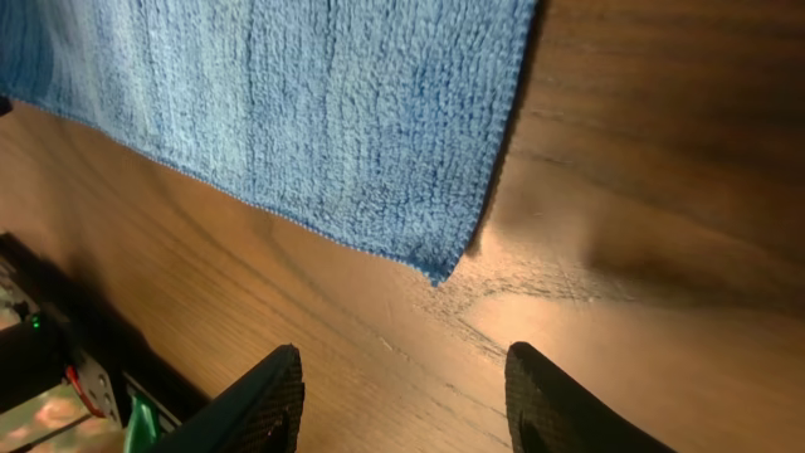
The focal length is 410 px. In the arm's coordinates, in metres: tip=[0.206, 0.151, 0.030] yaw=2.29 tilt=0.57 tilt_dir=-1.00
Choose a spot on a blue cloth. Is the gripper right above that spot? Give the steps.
Blue cloth: at (322, 105)
Spot straight below the gripper: (475, 293)
Error right in the image ≈ -0.059 m
Error up in the image ≈ 0.056 m
Image right, in the arm's axes = (cos(yaw), sin(yaw)) = (cos(2.29), sin(2.29)) = (-0.659, 0.752)
Image up, in the arm's axes = (-sin(yaw), cos(yaw)) = (-0.752, -0.659)
Move = error right × image right + error up × image up = -0.059 × (-0.659, 0.752) + 0.056 × (-0.752, -0.659) = (-0.003, -0.081) m
Target = tip + move = (0.206, 0.151) + (-0.003, -0.081) = (0.203, 0.070) m
Distance to move = √((-0.003)² + (-0.081)²) = 0.081 m
Lined up (within 0.02 m)? 0.081 ≥ 0.02, so no
